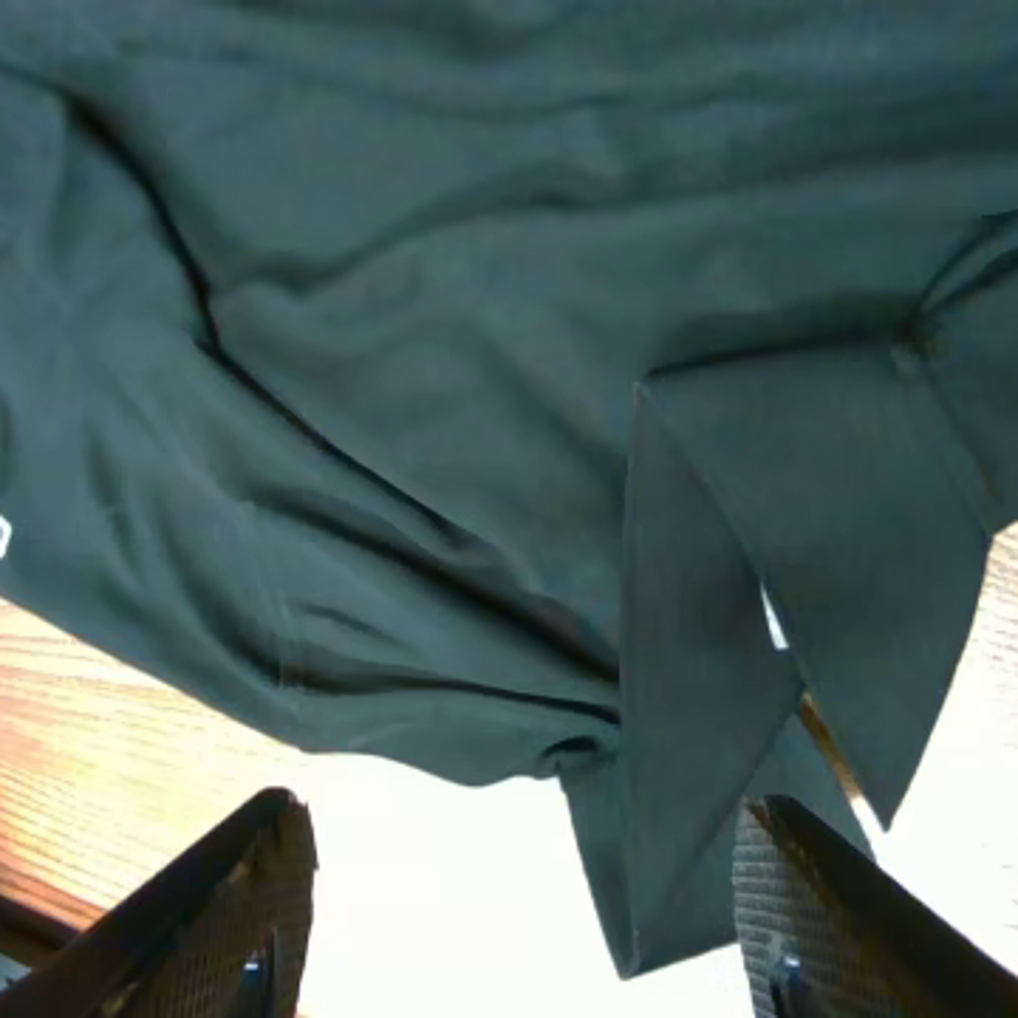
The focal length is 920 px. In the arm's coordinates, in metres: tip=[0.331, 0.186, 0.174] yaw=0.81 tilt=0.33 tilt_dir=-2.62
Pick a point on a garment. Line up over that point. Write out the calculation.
Garment: pixel (538, 335)
Spot straight below the gripper: (724, 437)
Gap right in the picture ≈ -0.057 m
Gap up in the picture ≈ 0.023 m
Picture right, in the arm's axes = (cos(yaw), sin(yaw)) = (cos(0.81), sin(0.81)) = (0.689, 0.724)
Picture up, in the arm's axes = (-sin(yaw), cos(yaw)) = (-0.724, 0.689)
Move = gap right × picture right + gap up × picture up = -0.057 × (0.689, 0.724) + 0.023 × (-0.724, 0.689) = (-0.056, -0.025) m
Goal = tip + move = (0.331, 0.186) + (-0.056, -0.025) = (0.275, 0.161) m
Length of the move = √((-0.056)² + (-0.025)²) = 0.061 m
Lined up to begin with (within 0.02 m)? 0.061 ≥ 0.02, so no
